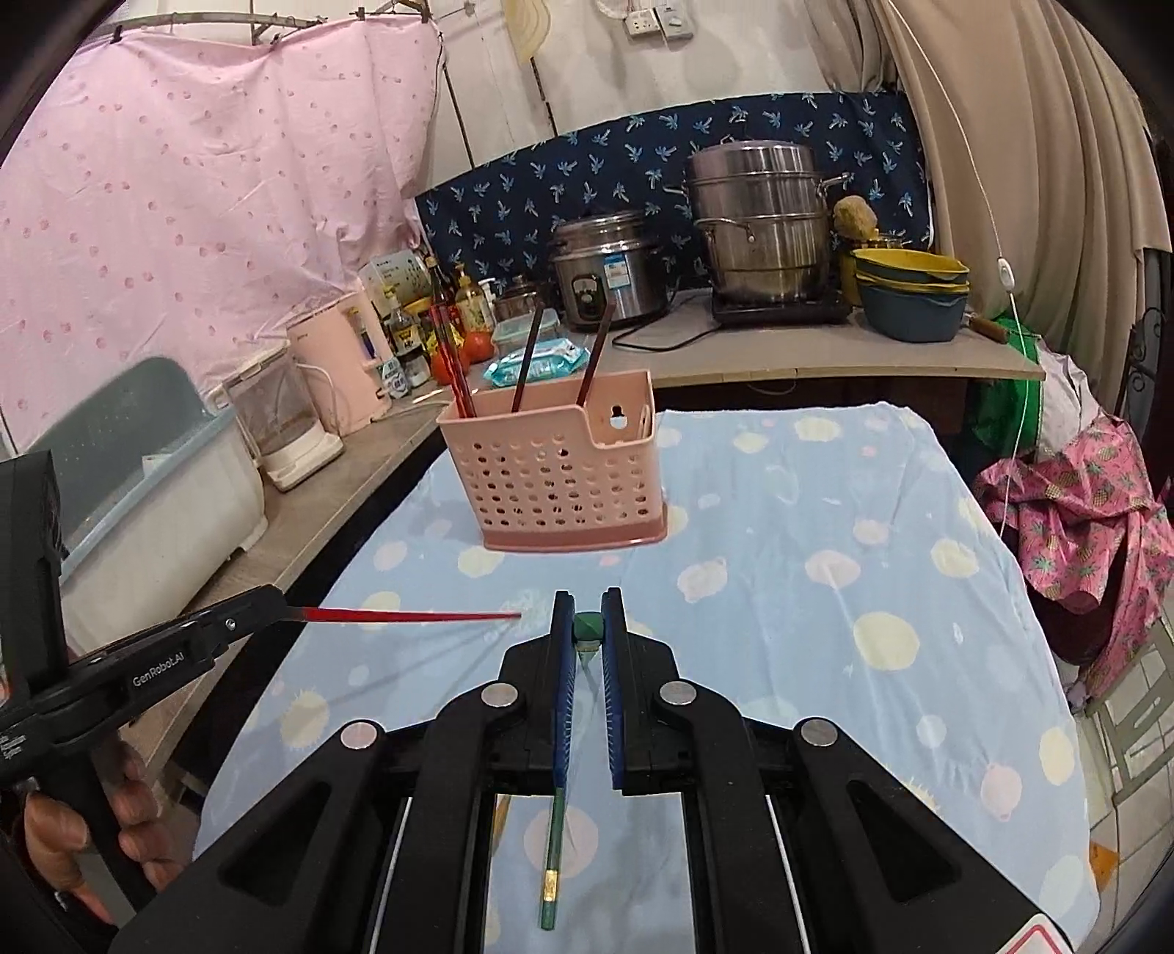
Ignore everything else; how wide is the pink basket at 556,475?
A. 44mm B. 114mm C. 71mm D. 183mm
D.
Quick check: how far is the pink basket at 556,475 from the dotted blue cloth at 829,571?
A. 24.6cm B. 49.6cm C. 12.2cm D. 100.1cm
A.
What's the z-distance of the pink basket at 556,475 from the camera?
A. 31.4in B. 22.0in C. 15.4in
C.
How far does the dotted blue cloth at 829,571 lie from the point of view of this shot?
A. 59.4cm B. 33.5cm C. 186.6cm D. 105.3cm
B.
